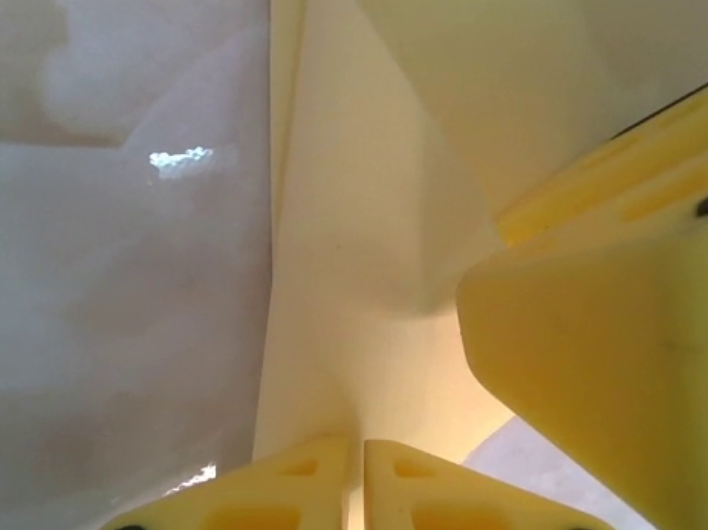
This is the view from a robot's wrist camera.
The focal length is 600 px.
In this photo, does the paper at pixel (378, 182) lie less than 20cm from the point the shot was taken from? yes
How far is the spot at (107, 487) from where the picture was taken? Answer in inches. 3.8in
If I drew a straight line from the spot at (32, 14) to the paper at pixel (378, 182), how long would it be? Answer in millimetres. 58mm
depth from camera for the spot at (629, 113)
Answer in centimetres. 13.4cm
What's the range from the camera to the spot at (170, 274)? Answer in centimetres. 9.4cm
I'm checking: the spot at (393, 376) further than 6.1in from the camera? no
